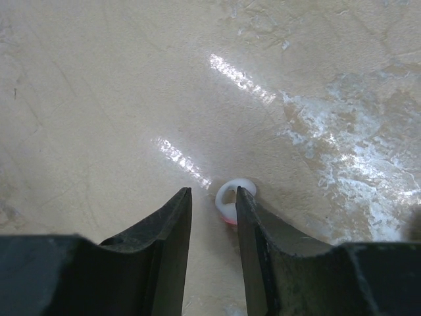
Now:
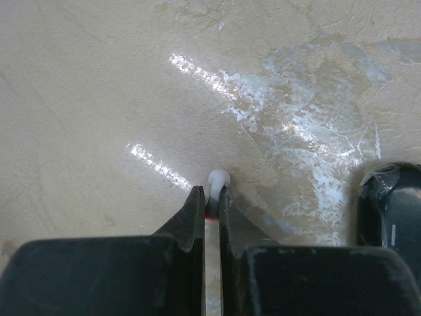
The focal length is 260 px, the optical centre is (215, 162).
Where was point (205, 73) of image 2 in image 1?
[264, 92]
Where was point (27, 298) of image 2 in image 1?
on the gripper
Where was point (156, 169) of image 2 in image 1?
[203, 183]
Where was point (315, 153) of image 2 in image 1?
[374, 188]
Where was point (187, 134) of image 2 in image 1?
[238, 152]
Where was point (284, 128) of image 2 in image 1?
[343, 157]
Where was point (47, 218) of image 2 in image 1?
[90, 216]
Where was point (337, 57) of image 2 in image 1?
[412, 89]
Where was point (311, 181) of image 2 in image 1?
[367, 216]
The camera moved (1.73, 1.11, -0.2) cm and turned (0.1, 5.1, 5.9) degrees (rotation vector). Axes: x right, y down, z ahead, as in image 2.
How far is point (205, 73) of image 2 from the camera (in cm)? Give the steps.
Same point in image 1: (264, 92)
Lens distortion: small
Corrected for the turn = (264, 92) rotated by (-0.1, -5.1, -5.9) degrees = (233, 90)
Shift in x = 233 − 205 = 28 px
Pixels from centre = 233 − 215 = 18 px
Depth = (focal length × move right − pixels from centre × move ahead) / shift = (260 × 1.73 − 18 × (-0.2)) / 28 = (449.8 − (-3.6)) / 28 = 453.4 / 28 = 16.2 cm
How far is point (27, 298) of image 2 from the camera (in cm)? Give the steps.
Same point in image 1: it moves with the camera, so can't triangulate
Estimated depth ≈ 3.0 cm
